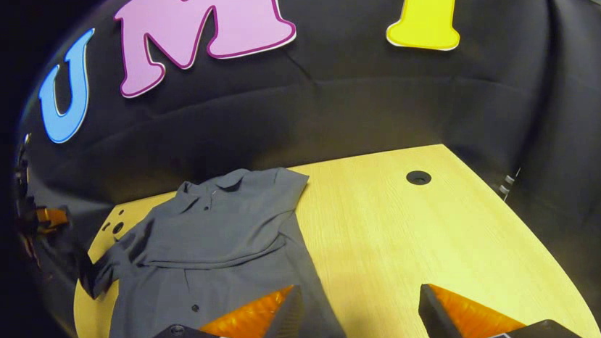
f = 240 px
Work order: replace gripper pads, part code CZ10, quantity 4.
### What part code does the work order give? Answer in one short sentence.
The part code is CZ10.

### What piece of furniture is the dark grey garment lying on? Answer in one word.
Table

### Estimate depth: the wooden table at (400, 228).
330 mm.

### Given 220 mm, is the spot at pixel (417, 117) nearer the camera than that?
No.

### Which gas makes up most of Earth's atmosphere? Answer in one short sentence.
Nitrogen makes up most of Earth's atmosphere.

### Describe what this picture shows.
A dark grey garment lies on a light wooden table in front of a black curtain with large colourful letters on it, and a gripper's orange-padded fingers show at the bottom.

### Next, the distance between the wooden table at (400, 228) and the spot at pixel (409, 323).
173 mm.

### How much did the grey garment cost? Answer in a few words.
Can't tell from the photo.

